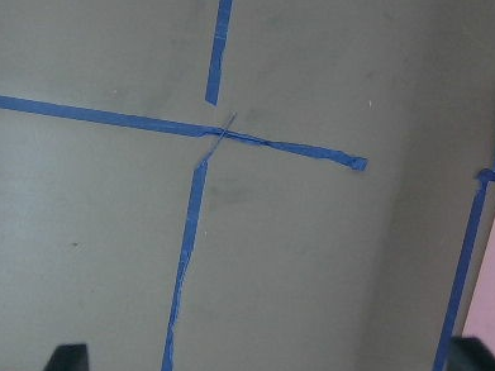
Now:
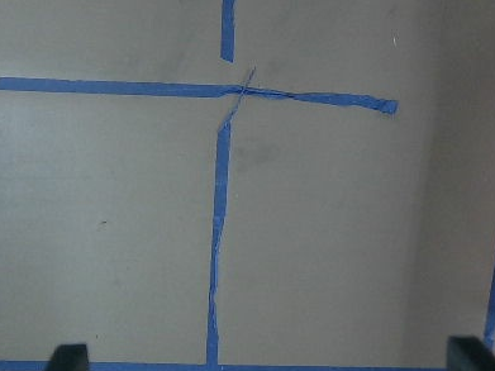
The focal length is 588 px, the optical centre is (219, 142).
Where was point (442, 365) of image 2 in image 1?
out of view
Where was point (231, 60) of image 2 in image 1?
[214, 103]
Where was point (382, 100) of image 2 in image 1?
[353, 157]
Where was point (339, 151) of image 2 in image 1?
[308, 200]
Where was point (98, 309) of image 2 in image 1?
[58, 328]
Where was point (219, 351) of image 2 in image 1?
out of view
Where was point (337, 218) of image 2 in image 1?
[299, 264]
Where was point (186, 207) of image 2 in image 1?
[156, 238]
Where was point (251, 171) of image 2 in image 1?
[222, 210]
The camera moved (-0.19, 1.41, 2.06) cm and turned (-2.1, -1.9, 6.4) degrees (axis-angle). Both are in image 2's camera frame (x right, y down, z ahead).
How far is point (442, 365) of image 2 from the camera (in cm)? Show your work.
Match in image 1: out of view, so can't triangulate
Estimated depth ≈ 50.2 cm
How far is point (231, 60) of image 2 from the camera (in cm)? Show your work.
Match in image 1: (214, 103)
Lens distortion: small
Corrected for the turn = (214, 103) rotated by (2.1, 1.9, -6.4) degrees = (228, 81)
Shift in y = 81 − 60 = 21 px
Pixels from centre = 81 − 142 = -61 px
Depth = (focal length × move down − pixels from centre × move ahead) / shift = (588 × 1.41 − (-61) × 2.06) / 21 = (829.08 − (-125.66)) / 21 = 954.74 / 21 = 45.5 cm
